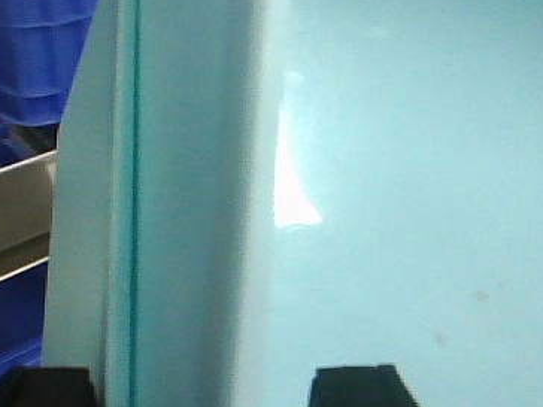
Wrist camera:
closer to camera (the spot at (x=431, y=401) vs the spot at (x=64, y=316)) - the spot at (x=64, y=316)
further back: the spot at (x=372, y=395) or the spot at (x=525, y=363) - the spot at (x=525, y=363)
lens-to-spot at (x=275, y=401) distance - 18.3 centimeters
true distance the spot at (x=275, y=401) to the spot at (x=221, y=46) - 11.6 centimeters
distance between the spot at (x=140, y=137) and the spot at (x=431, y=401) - 12.4 centimeters
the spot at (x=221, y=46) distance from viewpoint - 8.9 centimeters
